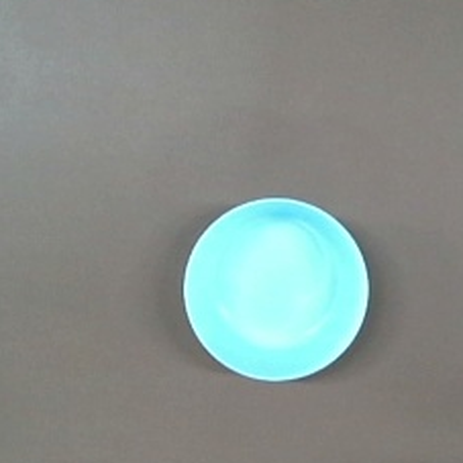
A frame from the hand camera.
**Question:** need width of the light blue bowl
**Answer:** 122 mm

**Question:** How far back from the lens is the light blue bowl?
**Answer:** 555 mm

